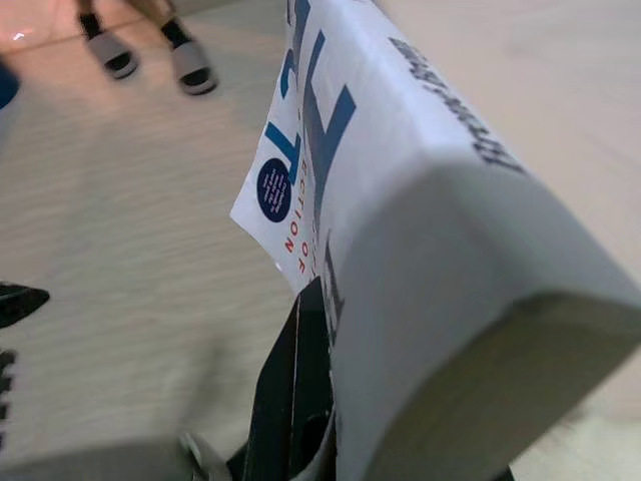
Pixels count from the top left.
Prompt: How far is the spot at (478, 276) from where the picture was taken? Tell me briefly.
Response: That's 0.042 m.

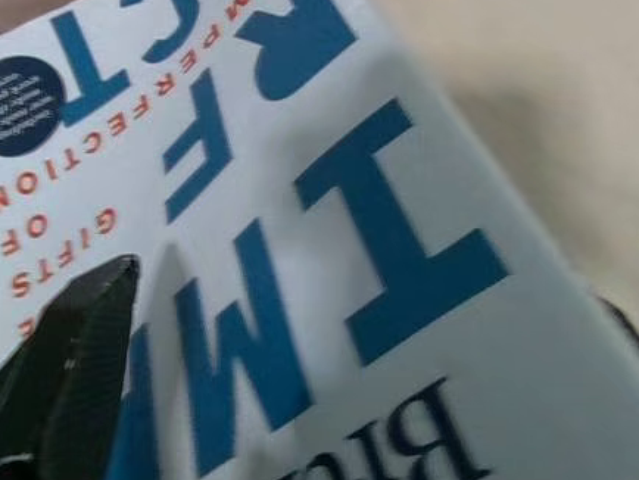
Prompt: How far is the spot at (349, 137) from where the picture was taken? Tell me briefly.
Response: That's 0.105 m.

